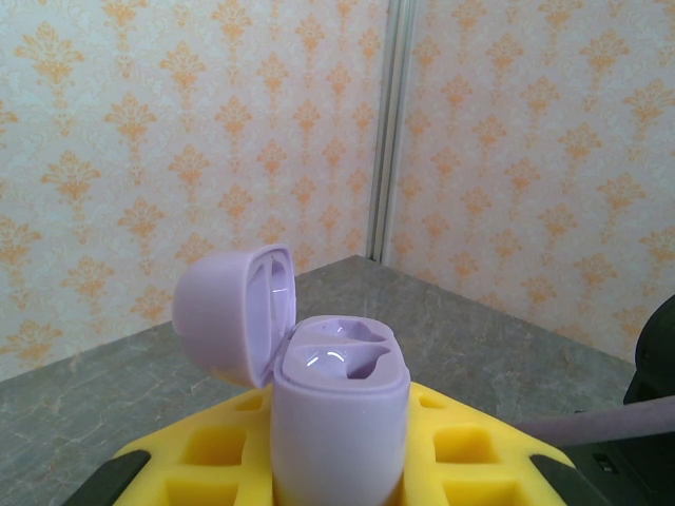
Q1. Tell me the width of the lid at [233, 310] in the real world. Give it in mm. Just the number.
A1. 21

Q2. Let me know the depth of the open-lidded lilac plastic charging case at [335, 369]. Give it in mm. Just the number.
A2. 67

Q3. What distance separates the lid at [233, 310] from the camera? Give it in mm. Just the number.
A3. 62

